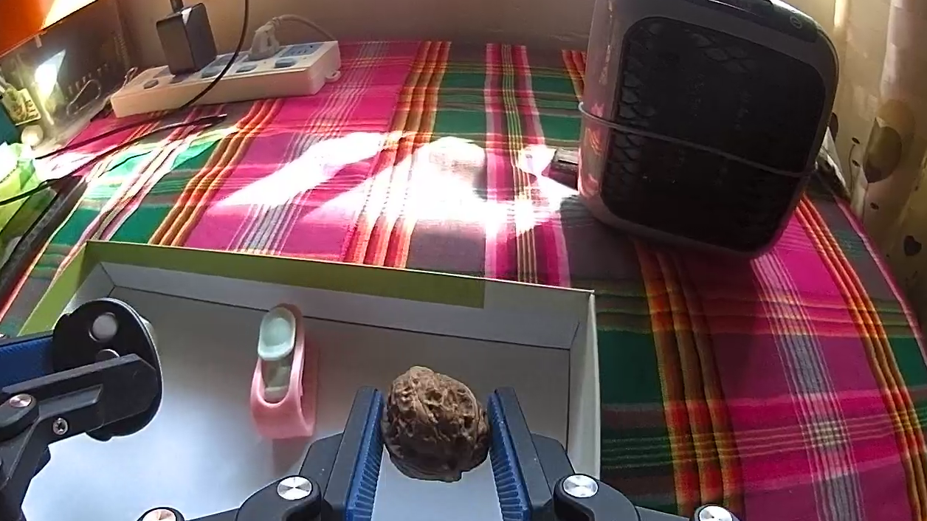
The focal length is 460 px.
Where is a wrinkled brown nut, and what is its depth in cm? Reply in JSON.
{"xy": [437, 434], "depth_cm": 10.2}
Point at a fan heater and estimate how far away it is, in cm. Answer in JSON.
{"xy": [707, 117], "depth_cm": 15.3}
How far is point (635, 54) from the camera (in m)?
0.152
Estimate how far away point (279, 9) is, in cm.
44.7
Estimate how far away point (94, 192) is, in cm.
28.6
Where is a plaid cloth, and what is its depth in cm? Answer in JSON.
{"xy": [766, 382], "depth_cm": 15.8}
